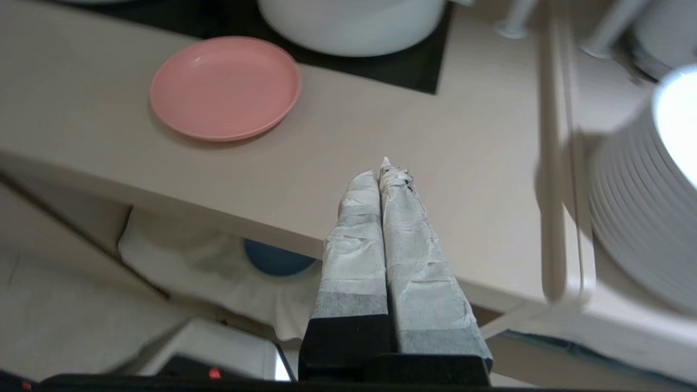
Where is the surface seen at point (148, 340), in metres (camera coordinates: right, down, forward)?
(-0.747, 0.526, 1.282)

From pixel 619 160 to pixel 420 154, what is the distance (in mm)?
194

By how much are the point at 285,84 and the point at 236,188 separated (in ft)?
0.51

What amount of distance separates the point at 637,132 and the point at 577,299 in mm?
164

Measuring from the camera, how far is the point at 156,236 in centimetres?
78.4

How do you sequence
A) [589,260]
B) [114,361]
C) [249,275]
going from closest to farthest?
[589,260]
[249,275]
[114,361]

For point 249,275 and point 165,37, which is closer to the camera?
point 165,37

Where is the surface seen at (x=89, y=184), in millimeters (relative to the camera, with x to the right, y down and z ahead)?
(-298, -15, 396)

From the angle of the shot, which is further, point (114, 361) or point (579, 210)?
point (114, 361)

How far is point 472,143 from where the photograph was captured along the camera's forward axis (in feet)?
1.39

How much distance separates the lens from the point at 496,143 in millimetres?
425

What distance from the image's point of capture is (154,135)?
15.75 inches

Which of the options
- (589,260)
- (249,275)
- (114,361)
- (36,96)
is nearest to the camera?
(589,260)

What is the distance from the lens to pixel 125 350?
1.27 metres

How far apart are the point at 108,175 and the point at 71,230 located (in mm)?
474

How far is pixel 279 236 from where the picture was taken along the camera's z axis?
0.38m

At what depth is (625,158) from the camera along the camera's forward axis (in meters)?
0.33

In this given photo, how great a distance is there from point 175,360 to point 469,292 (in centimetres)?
112.7

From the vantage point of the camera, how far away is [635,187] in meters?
0.31

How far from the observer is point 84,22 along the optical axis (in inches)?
18.80

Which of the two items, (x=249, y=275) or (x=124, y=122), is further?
(x=249, y=275)

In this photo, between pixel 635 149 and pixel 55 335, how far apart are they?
68.45 inches

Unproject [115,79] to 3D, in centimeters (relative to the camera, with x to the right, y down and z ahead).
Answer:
(-29.5, -14.7, 43.4)
